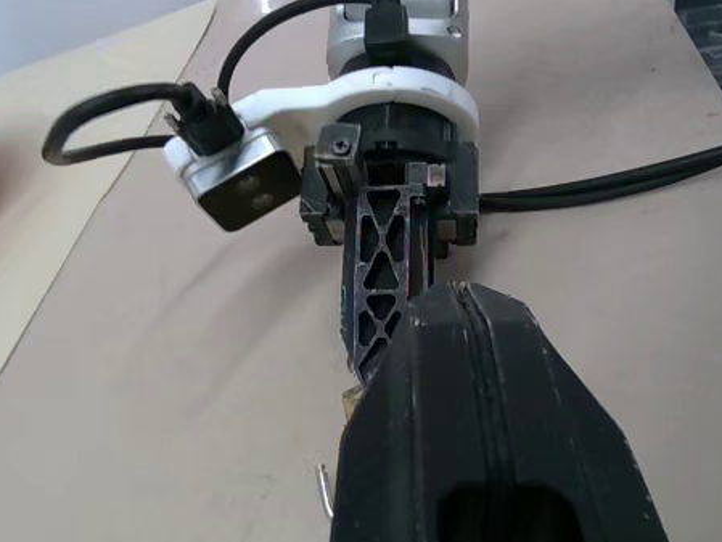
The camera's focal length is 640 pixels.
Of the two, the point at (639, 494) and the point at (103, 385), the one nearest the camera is the point at (639, 494).
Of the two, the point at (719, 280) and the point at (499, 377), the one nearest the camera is the point at (499, 377).
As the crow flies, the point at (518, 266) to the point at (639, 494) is 0.185 meters.
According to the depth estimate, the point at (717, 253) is 0.211 meters from the camera.
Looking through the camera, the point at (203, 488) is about 0.229 meters away.
